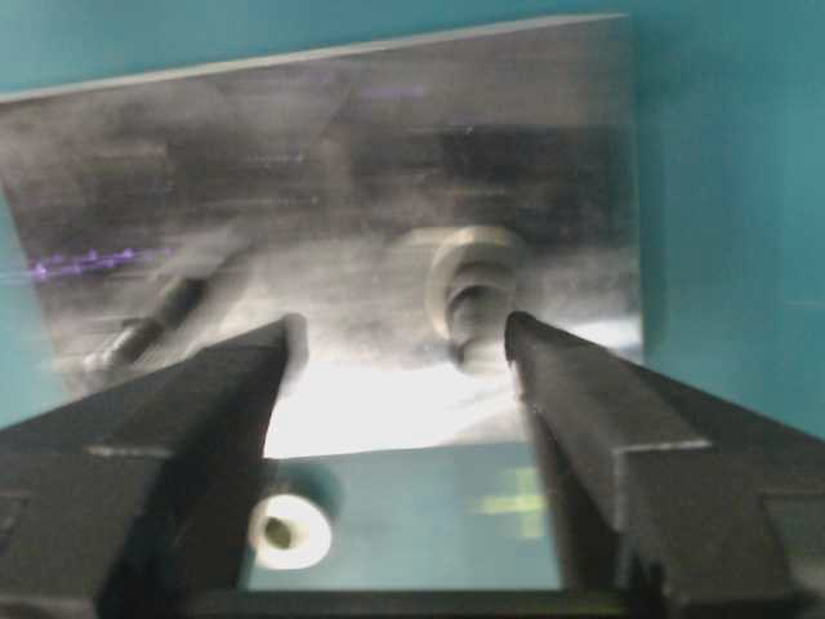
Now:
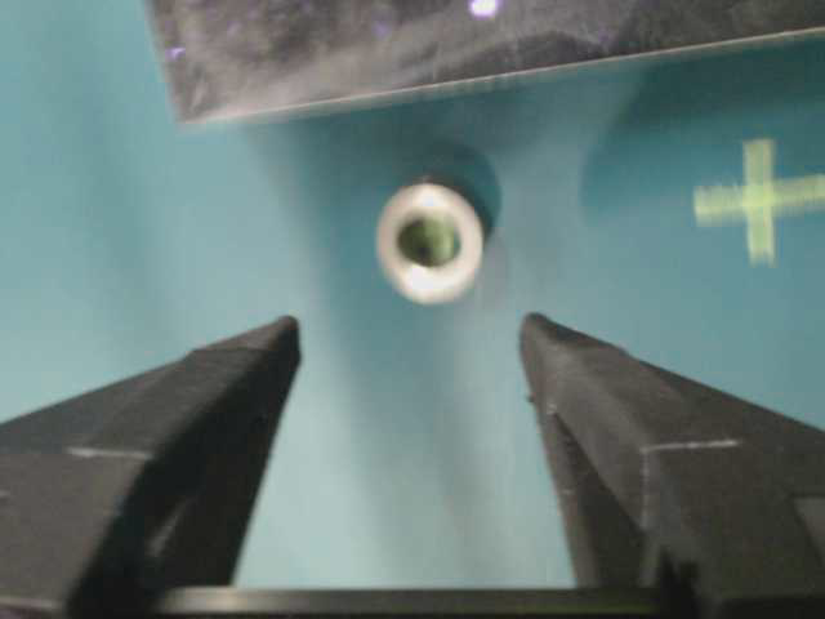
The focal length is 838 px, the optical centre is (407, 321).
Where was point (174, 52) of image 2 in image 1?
hidden
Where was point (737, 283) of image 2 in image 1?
[517, 557]
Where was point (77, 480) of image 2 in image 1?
on the gripper
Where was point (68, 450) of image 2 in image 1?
on the gripper
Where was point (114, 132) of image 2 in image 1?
hidden
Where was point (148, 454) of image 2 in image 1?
on the gripper
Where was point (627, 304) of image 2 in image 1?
[439, 569]
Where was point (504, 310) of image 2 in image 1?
[348, 569]
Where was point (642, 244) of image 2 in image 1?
[448, 530]
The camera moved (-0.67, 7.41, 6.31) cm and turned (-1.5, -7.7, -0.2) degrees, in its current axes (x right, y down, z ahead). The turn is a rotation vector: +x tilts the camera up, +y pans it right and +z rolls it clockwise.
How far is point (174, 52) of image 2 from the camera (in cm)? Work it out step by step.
In image 1: hidden, so can't triangulate
Depth by eye ≈ 16.6 cm
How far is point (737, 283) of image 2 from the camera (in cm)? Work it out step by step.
In image 1: (517, 557)
Lens distortion: small
With the camera's turn undone = (517, 557) rotated by (1.5, 7.7, 0.2) degrees = (632, 540)
Disparity in y = 540 - 283 = 257 px
Pixels from centre = 540 - 321 = 219 px
Depth = (focal length × move down - pixels from centre × move ahead) / disparity = (838 × 7.41 - 219 × 6.31) / 257 = (6209.58 - 1381.89) / 257 = 4827.69 / 257 = 18.8 cm
